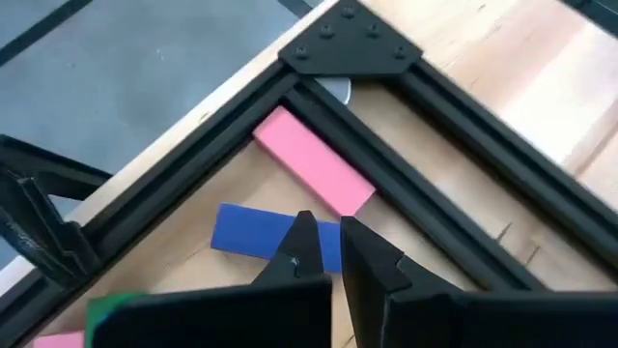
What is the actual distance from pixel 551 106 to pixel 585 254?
0.09m

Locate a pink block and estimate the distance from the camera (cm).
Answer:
(314,159), 17.6 cm

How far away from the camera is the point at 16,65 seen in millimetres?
1199

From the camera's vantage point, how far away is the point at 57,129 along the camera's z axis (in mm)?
1125

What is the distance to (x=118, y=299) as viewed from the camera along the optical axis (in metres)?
0.16

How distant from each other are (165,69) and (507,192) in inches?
50.04

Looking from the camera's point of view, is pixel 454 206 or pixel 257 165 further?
pixel 257 165

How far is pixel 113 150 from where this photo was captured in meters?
1.09

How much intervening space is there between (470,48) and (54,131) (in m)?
1.39

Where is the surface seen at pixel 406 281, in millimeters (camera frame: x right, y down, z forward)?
(19, 23, 67)

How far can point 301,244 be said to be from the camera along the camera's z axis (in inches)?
3.18

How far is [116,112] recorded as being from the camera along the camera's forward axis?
113.5 centimetres

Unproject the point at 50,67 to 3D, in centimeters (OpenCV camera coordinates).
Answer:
(-102.0, -41.3, 119.4)

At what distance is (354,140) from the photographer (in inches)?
6.89

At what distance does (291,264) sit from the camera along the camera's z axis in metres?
0.07

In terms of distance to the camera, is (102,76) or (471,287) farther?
(102,76)

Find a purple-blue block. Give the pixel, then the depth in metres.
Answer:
(252, 237), 0.162 metres

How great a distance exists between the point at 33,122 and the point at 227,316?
4.956 feet

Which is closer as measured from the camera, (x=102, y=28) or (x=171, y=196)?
(x=171, y=196)
